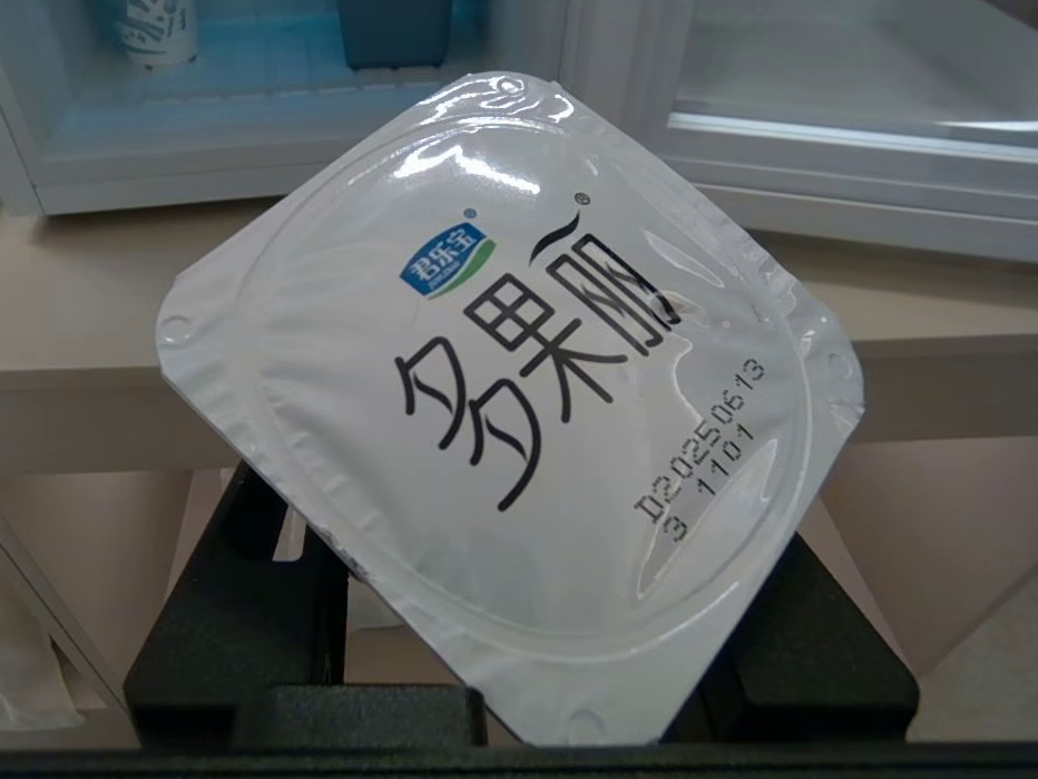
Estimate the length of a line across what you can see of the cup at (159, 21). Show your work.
Real size: about 5.6 cm
Edges: (114, 21), (195, 21)
Apparent size = 195 - 114 = 81 px
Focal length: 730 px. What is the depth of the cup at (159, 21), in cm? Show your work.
Distance = focal length * real size / apparent size = 730 * 5.6 / 81 = 50.5 cm
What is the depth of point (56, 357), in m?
0.397
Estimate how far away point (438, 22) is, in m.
0.502
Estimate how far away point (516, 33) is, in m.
0.476
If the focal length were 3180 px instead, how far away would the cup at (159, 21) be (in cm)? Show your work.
Distance = focal length * real size / apparent size = 3180 * 5.6 / 81 = 219.9 cm
